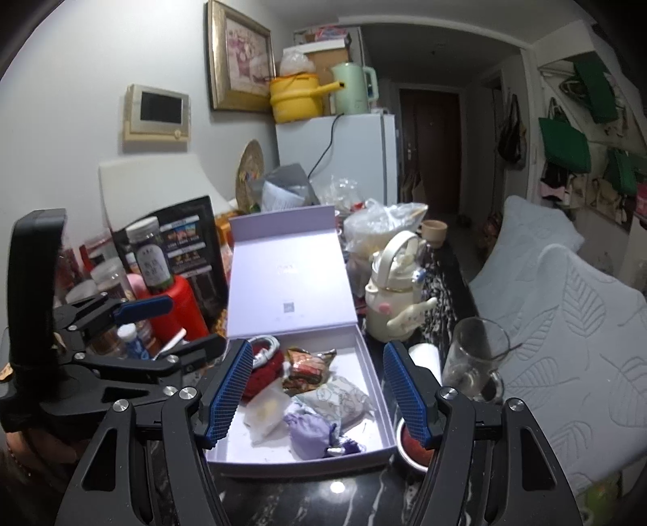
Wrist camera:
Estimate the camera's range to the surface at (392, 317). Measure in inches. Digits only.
14.7
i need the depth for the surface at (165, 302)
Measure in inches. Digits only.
7.6
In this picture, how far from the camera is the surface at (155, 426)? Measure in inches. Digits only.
2.5
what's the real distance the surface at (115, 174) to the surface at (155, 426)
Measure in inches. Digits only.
23.0
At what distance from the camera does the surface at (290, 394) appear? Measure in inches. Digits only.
13.0
